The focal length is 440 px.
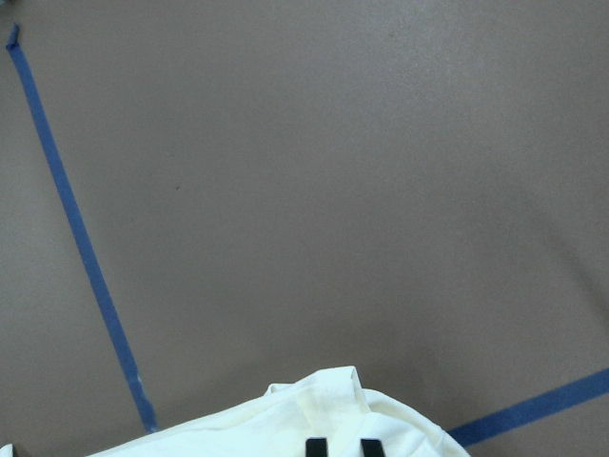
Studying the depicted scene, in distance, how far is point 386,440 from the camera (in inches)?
7.83

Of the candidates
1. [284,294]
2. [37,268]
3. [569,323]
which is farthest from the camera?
[37,268]

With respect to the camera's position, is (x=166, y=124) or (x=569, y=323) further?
(x=166, y=124)

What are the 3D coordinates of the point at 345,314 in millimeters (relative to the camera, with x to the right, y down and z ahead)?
(21, 47, 234)

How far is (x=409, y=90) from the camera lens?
237 mm

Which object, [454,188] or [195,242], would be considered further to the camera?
[195,242]

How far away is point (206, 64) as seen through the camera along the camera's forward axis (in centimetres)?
27.1

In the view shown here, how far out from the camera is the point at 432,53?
23.6 centimetres

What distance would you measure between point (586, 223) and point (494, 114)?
69 mm

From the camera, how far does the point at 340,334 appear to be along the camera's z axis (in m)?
0.234

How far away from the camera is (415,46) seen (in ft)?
0.782

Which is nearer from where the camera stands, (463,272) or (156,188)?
(463,272)

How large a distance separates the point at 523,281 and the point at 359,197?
0.299ft

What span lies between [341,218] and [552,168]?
0.351 ft

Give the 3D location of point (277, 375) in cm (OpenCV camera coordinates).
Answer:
(-1.5, 8.1, 24.0)

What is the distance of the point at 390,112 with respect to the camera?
0.238 m

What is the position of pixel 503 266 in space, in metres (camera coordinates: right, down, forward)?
(0.097, 0.019, 0.216)

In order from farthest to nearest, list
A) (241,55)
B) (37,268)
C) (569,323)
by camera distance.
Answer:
(37,268)
(241,55)
(569,323)

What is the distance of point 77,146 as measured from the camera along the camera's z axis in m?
0.291

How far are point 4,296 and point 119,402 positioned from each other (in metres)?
0.112

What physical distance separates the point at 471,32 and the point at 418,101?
0.044 meters

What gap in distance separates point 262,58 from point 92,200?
0.461 feet

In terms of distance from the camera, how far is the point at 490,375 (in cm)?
21.2
